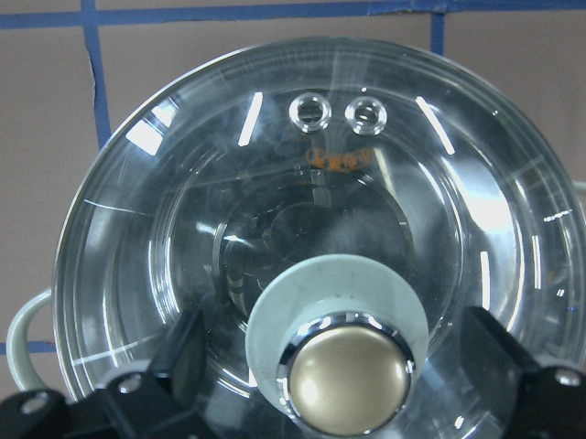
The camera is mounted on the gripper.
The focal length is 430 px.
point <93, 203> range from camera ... 18 centimeters.
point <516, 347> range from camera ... 12 centimeters.
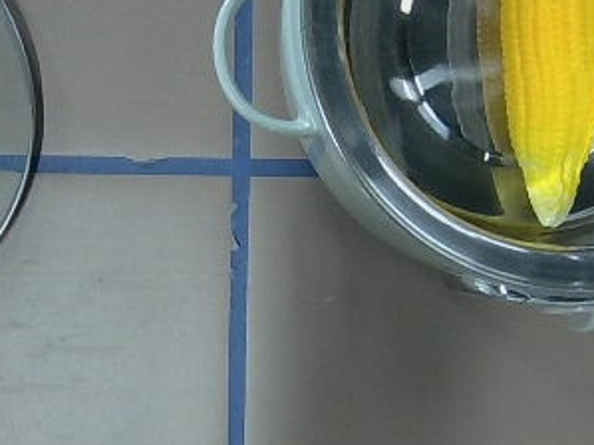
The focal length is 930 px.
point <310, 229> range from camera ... 52 centimeters.
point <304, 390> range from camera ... 53 centimeters.
